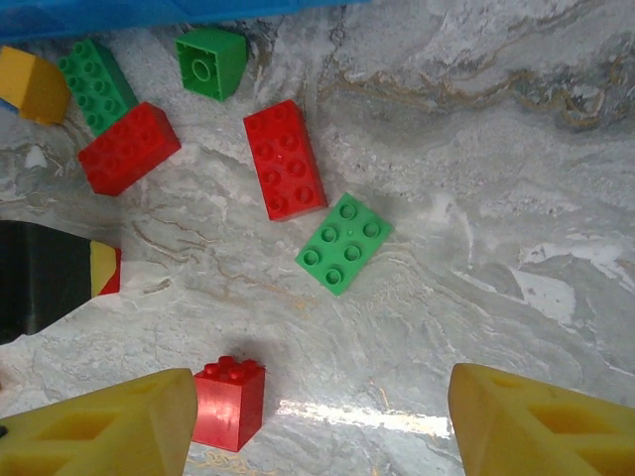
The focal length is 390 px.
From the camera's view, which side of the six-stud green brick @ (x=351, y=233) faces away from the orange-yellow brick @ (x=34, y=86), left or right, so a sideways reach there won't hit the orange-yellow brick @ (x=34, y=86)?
right
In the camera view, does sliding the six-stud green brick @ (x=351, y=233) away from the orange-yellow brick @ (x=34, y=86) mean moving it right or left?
right
